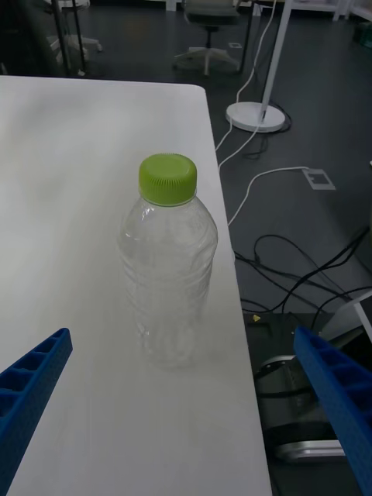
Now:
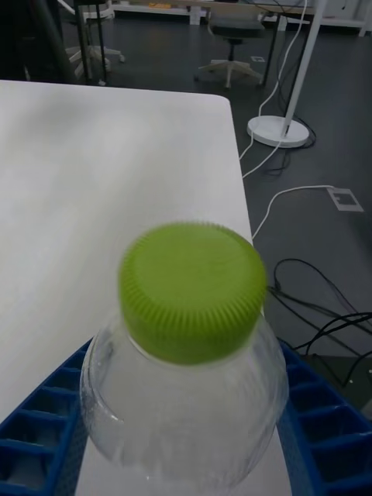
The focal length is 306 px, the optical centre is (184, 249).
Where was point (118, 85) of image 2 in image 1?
[98, 75]
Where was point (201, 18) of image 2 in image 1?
[177, 4]
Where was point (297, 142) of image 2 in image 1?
[274, 126]
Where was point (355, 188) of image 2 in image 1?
[328, 168]
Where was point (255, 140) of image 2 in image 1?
[234, 126]
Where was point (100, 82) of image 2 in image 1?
[79, 72]
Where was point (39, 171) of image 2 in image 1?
[43, 154]
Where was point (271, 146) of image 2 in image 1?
[249, 131]
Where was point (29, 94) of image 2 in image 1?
[23, 87]
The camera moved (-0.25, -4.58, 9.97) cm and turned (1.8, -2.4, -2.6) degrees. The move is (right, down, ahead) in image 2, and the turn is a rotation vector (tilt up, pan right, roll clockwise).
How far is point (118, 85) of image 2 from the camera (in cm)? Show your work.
Match in image 1: (98, 75)
Lens distortion: small
Without the rotation = (98, 75) rotated by (-1.8, 2.4, 2.6) degrees = (121, 86)
Shift in x = 121 − 118 = 3 px, too small to triangulate
Depth ≈ 292.9 cm
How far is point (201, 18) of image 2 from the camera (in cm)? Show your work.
Match in image 1: (177, 4)
Lens distortion: small
Without the rotation = (177, 4) rotated by (-1.8, 2.4, 2.6) degrees = (200, 19)
Shift in x = 200 − 201 = -1 px, too small to triangulate
Depth ≈ 501.3 cm
